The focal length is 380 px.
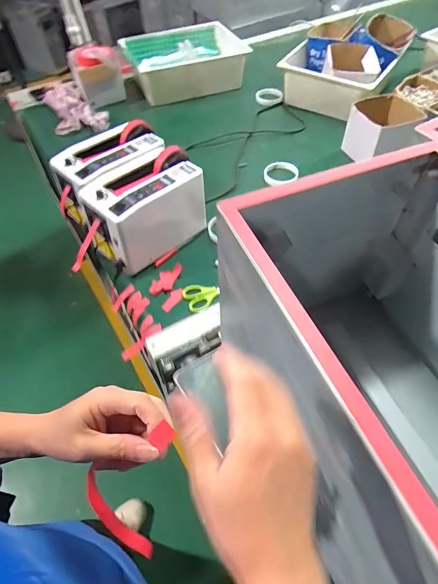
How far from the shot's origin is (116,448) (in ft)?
0.96

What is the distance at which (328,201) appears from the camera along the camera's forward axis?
586mm

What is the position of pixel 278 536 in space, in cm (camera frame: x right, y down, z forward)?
(3.1, 12.6, 19.8)

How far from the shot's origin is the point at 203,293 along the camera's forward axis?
73.1 cm

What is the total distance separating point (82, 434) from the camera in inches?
11.53

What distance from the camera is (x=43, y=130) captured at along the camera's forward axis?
111.4cm

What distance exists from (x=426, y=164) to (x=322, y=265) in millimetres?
228

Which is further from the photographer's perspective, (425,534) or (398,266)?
(398,266)

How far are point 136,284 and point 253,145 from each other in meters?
0.58

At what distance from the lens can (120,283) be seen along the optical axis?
78.6 cm

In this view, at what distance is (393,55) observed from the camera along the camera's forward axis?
1.13 m

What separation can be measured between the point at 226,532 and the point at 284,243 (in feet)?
1.22

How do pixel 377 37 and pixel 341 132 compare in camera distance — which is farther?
pixel 377 37

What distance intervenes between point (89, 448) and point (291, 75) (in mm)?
1145

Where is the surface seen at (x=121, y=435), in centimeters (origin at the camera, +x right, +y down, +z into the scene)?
(-7.6, 11.2, 30.0)

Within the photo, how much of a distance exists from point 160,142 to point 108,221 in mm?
245

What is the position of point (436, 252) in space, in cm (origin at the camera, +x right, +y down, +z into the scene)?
(31.0, -5.7, 54.9)

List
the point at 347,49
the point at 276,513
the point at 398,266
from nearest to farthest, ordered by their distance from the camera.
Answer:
the point at 276,513 → the point at 398,266 → the point at 347,49

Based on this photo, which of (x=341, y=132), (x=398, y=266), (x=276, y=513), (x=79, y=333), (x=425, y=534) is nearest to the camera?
(x=276, y=513)

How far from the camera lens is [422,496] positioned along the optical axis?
0.815 feet

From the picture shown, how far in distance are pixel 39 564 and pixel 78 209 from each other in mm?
676

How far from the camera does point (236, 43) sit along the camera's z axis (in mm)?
1287

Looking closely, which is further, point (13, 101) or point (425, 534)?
point (13, 101)
